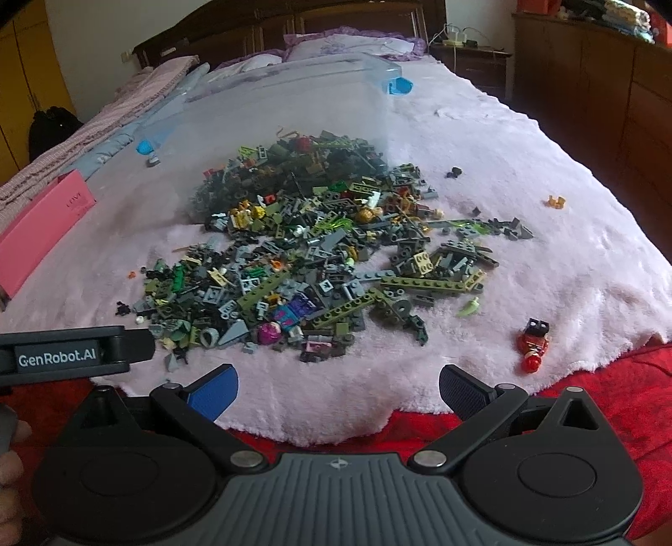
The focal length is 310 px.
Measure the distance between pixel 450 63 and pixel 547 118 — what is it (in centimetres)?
61.4

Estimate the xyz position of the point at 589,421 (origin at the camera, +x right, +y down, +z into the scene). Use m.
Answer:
(0.070, 0.036, 0.061)

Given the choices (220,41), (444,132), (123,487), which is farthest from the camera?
(220,41)

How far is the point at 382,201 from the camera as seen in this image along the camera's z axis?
0.298m

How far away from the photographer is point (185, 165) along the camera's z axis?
29.0 cm

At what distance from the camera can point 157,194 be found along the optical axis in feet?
1.432

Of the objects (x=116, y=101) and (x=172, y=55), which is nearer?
(x=116, y=101)

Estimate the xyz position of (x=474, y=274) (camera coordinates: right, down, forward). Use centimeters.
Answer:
(10.6, -1.5, 23.1)

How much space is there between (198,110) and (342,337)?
0.246 m

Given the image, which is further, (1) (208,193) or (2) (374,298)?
(1) (208,193)

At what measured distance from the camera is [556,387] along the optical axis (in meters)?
0.161

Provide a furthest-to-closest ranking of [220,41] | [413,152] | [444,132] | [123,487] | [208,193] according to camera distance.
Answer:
[220,41] → [444,132] → [413,152] → [208,193] → [123,487]

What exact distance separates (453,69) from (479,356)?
175.7cm

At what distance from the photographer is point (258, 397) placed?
18.9cm

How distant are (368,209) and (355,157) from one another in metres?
0.077

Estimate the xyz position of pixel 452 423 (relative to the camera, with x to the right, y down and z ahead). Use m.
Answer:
(0.065, 0.075, 0.161)

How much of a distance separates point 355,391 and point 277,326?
75 mm

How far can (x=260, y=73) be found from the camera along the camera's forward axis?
0.355m

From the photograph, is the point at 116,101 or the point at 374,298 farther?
the point at 116,101

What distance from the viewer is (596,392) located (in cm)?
15.2

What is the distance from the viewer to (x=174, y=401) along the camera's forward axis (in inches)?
3.03

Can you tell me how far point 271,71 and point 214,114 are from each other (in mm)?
181

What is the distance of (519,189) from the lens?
1.005 ft
